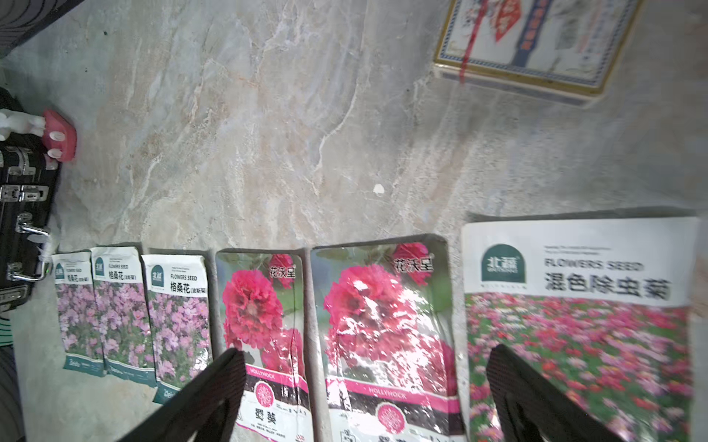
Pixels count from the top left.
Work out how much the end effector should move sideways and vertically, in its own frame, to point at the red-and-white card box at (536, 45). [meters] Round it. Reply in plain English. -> In gripper coordinates, pointing the fingers straight at the red-and-white card box at (536, 45) calls for a shift of 0.10 m right and 0.11 m up.
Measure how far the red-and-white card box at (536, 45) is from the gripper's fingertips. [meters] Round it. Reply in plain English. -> The red-and-white card box at (536, 45) lies roughly 0.17 m from the fingertips.
